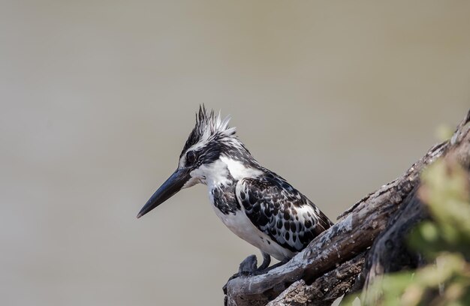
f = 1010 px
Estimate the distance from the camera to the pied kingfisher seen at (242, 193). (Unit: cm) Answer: Approximately 84.9 centimetres.
